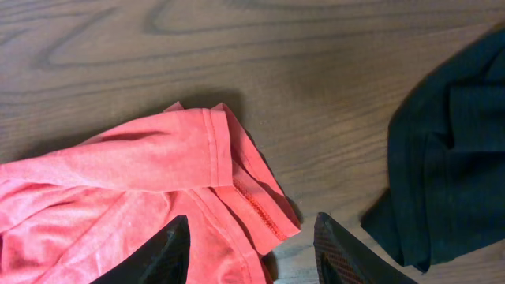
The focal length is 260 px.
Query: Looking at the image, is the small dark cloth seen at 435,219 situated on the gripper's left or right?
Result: Compared with the jaws, the small dark cloth seen at 435,219 is off to the right.
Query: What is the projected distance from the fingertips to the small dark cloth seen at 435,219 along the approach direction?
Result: Only counting the approach direction, the small dark cloth seen at 435,219 is forward of the fingertip plane by 8.0 centimetres.
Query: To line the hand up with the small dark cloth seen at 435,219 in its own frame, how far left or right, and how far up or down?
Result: The sideways and vertical offset from the gripper's axis to the small dark cloth seen at 435,219 is 14.1 centimetres right and 6.4 centimetres down.
